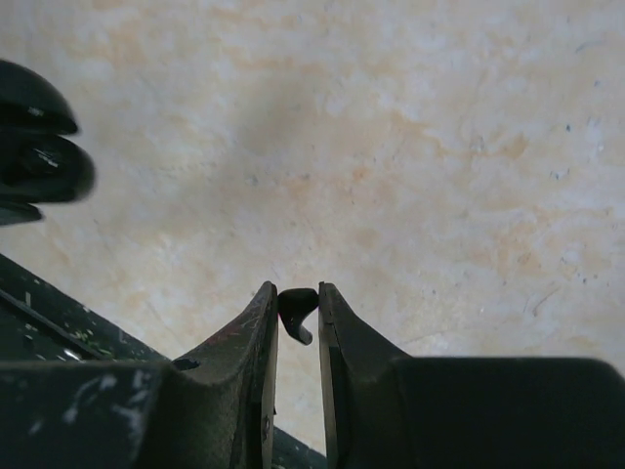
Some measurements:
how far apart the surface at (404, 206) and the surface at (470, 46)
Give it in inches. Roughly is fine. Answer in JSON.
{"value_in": 5}
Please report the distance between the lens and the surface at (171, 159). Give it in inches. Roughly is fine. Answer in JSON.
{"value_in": 12}
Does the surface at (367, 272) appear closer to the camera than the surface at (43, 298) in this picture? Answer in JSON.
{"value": true}
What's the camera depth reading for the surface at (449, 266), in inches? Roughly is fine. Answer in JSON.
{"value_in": 11}
